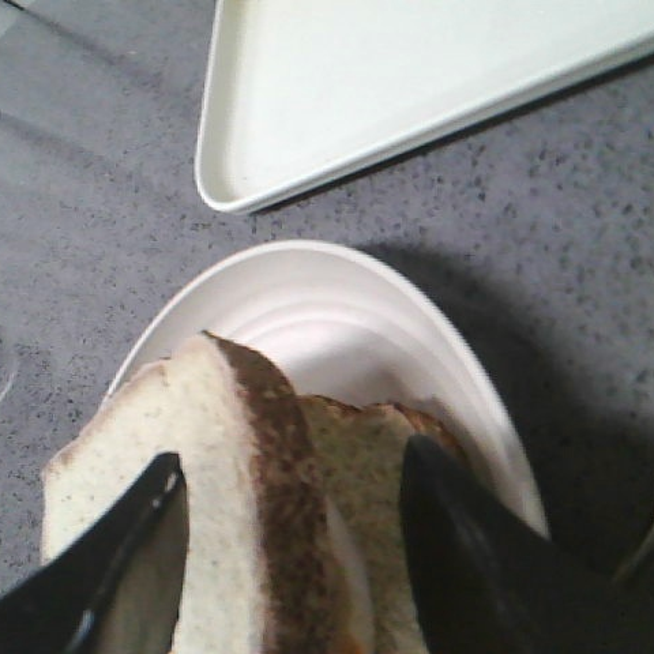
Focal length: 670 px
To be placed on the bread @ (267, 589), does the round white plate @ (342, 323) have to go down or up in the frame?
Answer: Down.
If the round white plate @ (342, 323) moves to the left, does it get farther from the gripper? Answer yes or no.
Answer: No.
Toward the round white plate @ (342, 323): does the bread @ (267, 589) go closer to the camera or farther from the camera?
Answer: Farther.
